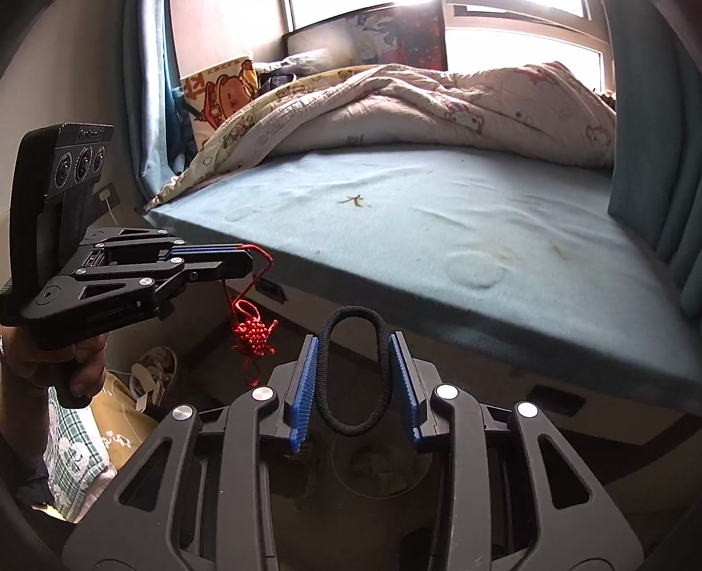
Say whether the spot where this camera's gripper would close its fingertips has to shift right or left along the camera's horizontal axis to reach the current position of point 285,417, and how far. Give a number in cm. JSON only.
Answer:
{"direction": "left", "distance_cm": 2.2}

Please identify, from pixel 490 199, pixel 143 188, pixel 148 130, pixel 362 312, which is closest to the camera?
pixel 362 312

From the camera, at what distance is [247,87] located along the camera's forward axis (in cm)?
67.4

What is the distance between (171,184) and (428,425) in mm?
820

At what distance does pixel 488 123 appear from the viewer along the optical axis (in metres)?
0.498

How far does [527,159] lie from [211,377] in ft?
4.578

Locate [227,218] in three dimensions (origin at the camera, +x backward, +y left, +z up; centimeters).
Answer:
(-41.9, 21.2, 10.1)

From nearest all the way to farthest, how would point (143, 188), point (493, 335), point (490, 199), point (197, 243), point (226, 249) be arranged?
point (226, 249)
point (493, 335)
point (490, 199)
point (197, 243)
point (143, 188)

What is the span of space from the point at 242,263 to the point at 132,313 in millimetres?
77

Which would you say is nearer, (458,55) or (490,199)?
(490,199)

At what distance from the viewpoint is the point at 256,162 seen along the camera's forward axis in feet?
2.162

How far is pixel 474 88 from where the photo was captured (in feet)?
1.734

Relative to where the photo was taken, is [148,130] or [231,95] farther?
[231,95]

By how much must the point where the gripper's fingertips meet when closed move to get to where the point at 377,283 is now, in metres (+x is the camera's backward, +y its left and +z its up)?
(-0.119, -0.022, 0.031)

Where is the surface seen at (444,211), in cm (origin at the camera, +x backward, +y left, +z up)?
(-33.4, -12.0, 8.8)

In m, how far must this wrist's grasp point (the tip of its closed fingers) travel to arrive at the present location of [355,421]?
0.863

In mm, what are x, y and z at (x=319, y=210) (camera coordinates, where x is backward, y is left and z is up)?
(-383, 49, 98)

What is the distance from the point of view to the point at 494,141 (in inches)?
20.74

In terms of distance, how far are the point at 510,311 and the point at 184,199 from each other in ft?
2.357

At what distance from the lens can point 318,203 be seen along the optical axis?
40.1cm

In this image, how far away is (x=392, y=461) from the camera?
695mm

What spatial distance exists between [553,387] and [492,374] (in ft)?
0.251

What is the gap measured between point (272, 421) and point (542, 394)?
29.8cm

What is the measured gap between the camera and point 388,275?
0.252 meters

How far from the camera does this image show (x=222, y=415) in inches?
2.71

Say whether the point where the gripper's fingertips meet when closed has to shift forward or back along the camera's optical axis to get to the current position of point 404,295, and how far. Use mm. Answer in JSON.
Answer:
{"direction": "forward", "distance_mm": 106}

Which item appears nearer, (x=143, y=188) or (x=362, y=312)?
(x=362, y=312)
